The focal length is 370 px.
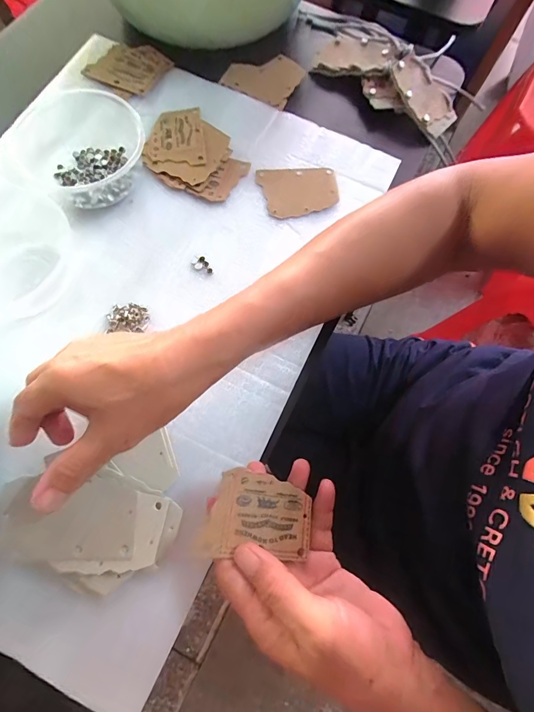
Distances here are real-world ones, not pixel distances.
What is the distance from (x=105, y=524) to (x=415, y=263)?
0.933ft

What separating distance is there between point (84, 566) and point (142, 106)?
42.5 centimetres

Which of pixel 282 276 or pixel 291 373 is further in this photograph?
pixel 291 373

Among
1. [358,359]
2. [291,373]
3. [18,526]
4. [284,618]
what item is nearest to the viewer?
[284,618]

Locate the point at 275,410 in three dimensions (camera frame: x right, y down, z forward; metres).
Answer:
(0.007, 0.045, 0.297)

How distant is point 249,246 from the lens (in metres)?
0.34

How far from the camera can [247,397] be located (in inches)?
11.81

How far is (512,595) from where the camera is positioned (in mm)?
205

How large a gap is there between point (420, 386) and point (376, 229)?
22.8 cm

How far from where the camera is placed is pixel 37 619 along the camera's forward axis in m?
0.25

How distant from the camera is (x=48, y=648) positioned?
24.7 centimetres

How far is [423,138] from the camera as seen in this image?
393 mm

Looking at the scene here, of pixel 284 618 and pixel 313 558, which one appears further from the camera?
pixel 313 558

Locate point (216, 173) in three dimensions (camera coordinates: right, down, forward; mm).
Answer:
(-50, -181, 363)

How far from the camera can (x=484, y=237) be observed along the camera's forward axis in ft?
0.83

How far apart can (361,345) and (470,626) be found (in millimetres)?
305

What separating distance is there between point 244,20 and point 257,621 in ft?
2.23

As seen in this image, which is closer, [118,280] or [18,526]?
[18,526]

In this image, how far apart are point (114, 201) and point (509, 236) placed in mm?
327

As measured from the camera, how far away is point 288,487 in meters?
0.26

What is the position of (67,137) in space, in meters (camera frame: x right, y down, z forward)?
(-0.197, -0.215, 0.361)

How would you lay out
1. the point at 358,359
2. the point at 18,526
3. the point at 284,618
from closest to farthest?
the point at 284,618 < the point at 18,526 < the point at 358,359

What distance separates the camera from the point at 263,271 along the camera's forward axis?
1.096 feet
